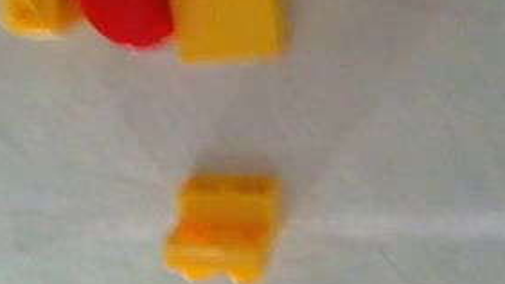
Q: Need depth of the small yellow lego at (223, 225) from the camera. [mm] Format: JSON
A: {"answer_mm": 226}
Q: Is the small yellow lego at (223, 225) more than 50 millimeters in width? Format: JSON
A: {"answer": false}
